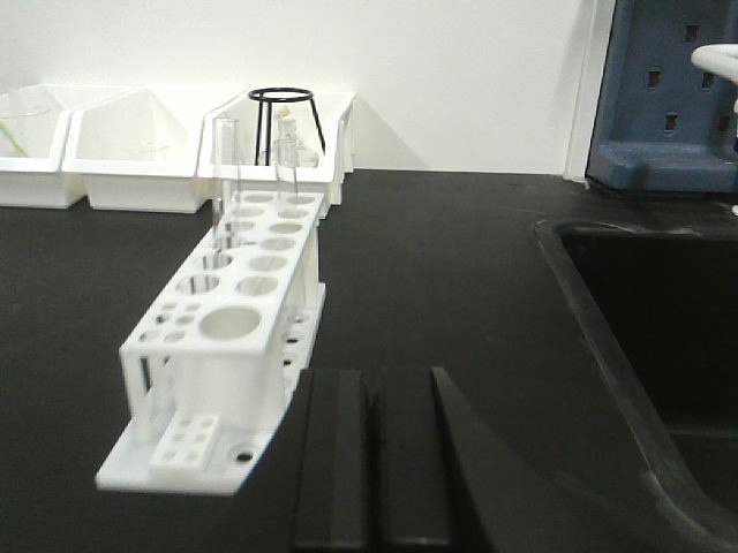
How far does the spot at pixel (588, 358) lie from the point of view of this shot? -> 43.1 cm.
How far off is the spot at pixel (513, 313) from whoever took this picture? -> 49.1 cm.
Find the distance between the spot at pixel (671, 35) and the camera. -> 73.5 cm.
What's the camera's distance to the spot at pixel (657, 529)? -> 29.7 cm.
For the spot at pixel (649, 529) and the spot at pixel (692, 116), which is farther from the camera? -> The spot at pixel (692, 116).
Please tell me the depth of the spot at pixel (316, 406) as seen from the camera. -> 10.0 cm.
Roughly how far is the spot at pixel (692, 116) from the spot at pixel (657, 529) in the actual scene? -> 65.0 cm.
